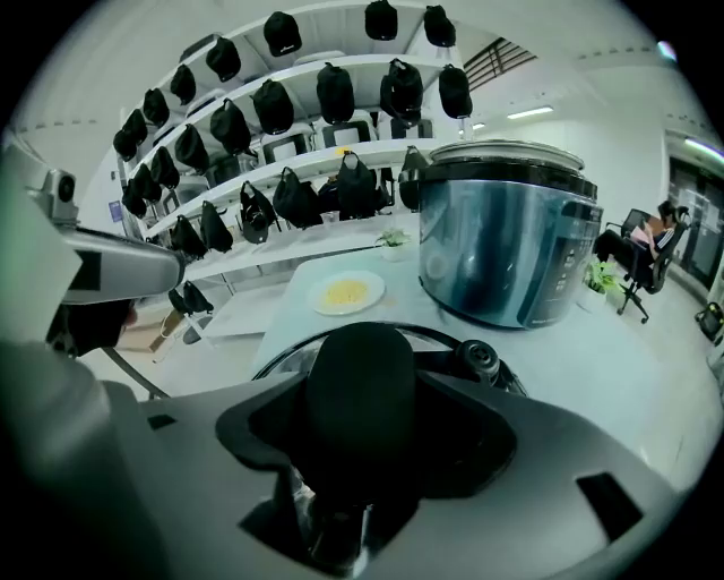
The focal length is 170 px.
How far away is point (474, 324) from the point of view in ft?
0.709

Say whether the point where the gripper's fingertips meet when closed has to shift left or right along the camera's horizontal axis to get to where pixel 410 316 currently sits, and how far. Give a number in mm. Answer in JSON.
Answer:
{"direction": "right", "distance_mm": 84}

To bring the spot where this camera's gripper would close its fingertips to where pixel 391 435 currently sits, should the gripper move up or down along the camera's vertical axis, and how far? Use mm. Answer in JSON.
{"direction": "down", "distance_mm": 22}

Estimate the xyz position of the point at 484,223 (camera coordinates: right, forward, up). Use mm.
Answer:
(120, 138, 64)

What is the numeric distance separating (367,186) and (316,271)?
418 millimetres

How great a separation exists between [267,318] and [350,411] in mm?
1262

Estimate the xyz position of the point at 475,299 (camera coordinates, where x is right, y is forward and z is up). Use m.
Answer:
(0.139, 0.183, -0.012)

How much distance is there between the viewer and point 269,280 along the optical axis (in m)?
1.625

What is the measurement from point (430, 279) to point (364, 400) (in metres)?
0.206

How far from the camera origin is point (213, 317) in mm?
1308

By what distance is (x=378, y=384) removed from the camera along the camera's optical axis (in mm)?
94

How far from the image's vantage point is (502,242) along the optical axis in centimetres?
13.3

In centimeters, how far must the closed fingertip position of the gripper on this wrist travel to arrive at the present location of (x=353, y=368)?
0.8

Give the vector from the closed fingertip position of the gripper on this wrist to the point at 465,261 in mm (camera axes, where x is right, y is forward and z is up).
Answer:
(127, 69, 86)

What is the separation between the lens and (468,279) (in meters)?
0.181

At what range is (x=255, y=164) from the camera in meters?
0.731

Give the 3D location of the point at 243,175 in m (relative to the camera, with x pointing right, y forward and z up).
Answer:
(-0.522, 0.590, 0.514)

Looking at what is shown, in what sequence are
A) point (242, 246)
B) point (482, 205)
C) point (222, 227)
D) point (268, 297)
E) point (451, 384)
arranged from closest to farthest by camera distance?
point (451, 384) → point (482, 205) → point (222, 227) → point (242, 246) → point (268, 297)

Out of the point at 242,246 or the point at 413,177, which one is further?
the point at 242,246

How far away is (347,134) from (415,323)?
37.62 inches

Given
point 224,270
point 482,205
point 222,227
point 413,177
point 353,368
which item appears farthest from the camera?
point 224,270

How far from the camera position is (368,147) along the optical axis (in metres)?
0.582

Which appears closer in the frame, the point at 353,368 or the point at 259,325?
the point at 353,368

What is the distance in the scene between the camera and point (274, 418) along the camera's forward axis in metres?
0.065

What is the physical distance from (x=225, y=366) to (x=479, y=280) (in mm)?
1490

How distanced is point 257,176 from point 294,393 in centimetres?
86.6
